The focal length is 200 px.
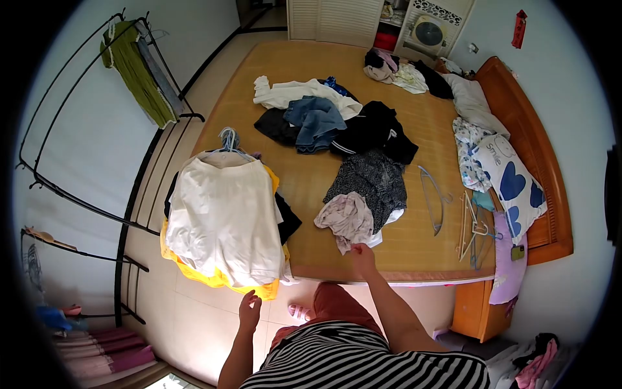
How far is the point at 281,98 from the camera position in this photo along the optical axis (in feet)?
3.22

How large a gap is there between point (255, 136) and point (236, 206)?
0.46 m

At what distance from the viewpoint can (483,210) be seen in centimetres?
90.3

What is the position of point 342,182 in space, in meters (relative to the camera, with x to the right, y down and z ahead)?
(0.115, -0.064, 0.907)

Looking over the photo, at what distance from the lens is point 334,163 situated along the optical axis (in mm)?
926

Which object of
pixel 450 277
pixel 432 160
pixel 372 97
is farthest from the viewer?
pixel 372 97

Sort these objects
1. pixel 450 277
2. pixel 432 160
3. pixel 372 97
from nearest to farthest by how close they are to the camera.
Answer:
pixel 450 277 < pixel 432 160 < pixel 372 97

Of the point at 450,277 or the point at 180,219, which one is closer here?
the point at 180,219

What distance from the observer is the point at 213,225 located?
646mm

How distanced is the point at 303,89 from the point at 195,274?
1.10 meters

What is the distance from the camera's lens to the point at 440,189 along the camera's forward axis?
93.2cm

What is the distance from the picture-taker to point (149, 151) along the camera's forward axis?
4.599ft

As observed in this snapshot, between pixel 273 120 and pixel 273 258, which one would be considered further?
pixel 273 120

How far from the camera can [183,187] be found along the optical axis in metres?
0.65

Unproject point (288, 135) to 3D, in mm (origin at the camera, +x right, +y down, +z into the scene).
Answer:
(-140, -298, 944)

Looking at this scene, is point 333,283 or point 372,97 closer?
point 333,283

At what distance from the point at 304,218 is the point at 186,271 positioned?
24.36 inches

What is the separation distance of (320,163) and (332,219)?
0.28 m

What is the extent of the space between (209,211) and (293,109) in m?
0.67

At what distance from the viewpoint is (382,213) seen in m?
0.85

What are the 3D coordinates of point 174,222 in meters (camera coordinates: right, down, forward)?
(-0.555, 0.105, 0.630)

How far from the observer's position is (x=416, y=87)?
3.981 feet

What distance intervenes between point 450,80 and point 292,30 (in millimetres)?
1934
